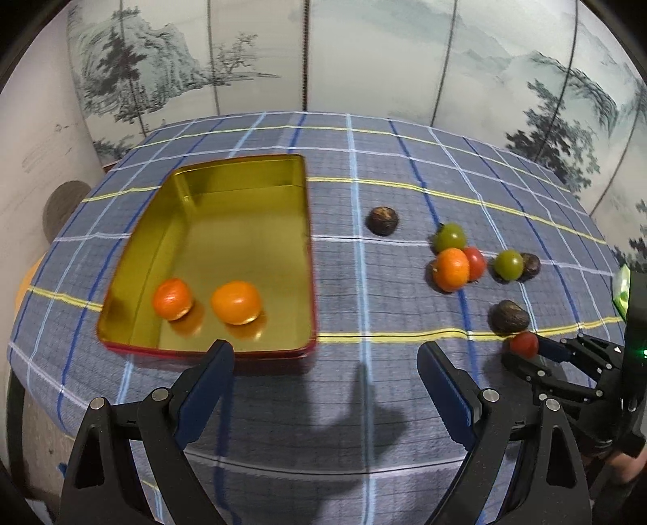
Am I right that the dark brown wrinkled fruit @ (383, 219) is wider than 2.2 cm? yes
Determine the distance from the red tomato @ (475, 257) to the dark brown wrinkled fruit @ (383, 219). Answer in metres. 0.106 m
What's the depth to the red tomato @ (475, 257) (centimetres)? 21.6 cm
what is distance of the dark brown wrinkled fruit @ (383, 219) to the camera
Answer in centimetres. 25.4 cm
